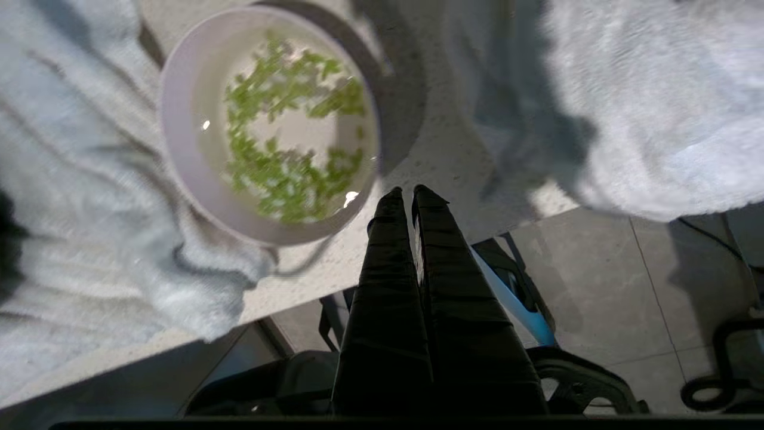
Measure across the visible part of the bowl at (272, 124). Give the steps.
Physical span ≈ 11.9 cm
Endpoints: (166, 148), (374, 102)
Apparent span = √((374 − 166)² + (148 − 102)²) = 213 px
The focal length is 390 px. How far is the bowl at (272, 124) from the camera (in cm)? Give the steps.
Distance from the camera = focal length × physical span ÷ apparent span = 390 × 11.9 ÷ 213 = 21.8 cm
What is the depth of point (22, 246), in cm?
30.7
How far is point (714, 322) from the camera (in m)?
1.231
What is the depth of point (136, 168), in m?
0.231
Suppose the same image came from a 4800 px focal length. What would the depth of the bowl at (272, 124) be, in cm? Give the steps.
Distance from the camera = focal length × physical span ÷ apparent span = 4800 × 11.9 ÷ 213 = 268.2 cm
